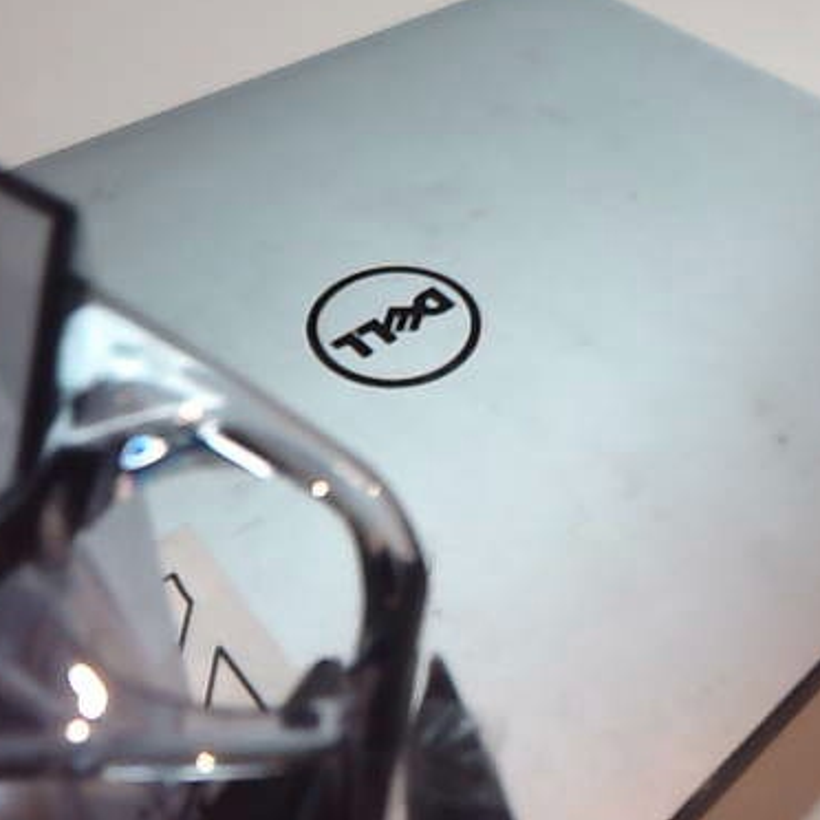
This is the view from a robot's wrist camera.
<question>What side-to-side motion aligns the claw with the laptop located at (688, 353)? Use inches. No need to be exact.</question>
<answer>right: 2 inches</answer>
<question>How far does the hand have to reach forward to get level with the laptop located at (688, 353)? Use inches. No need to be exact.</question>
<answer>around 5 inches</answer>
